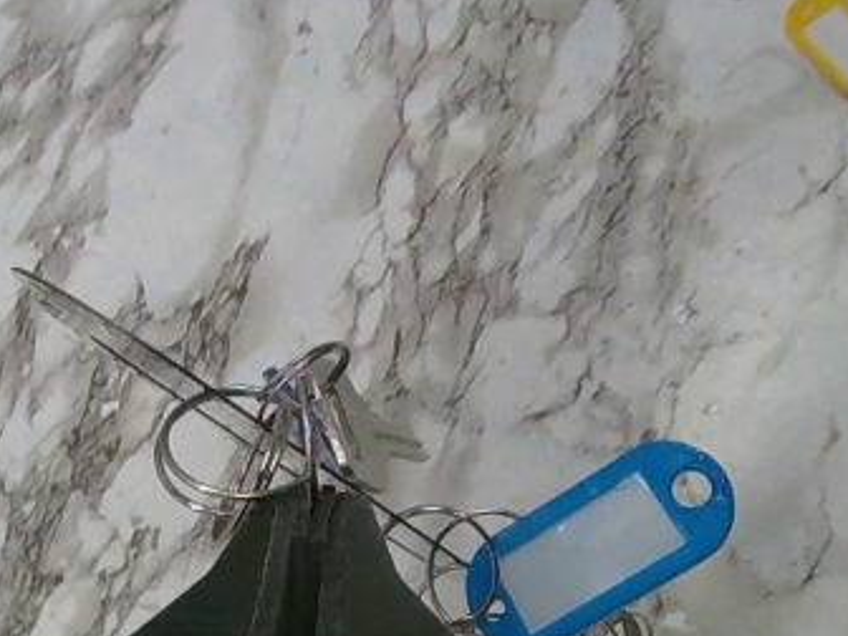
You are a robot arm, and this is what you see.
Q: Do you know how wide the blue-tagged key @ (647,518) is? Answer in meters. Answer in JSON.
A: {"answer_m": 0.02}
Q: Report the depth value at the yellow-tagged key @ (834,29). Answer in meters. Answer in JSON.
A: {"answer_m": 0.34}
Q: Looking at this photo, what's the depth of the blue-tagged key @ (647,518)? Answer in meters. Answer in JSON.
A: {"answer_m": 0.16}
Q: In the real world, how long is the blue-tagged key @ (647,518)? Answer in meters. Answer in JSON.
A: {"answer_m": 0.05}
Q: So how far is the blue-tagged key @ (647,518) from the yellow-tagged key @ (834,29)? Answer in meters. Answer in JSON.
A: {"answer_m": 0.26}
